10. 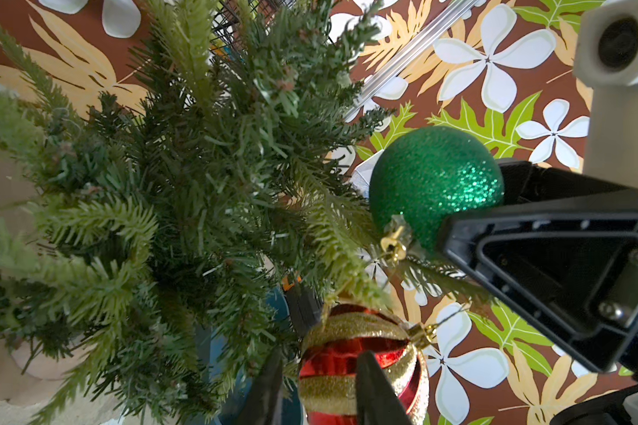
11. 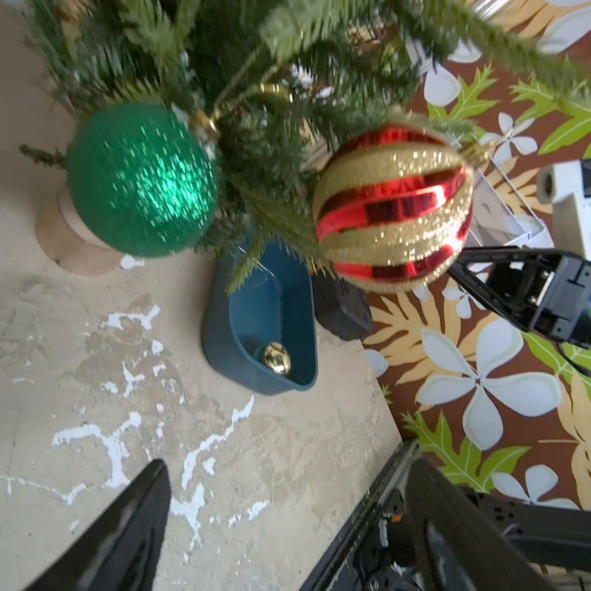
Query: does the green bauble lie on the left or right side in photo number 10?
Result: right
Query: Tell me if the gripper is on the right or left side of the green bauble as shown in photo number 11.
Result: right
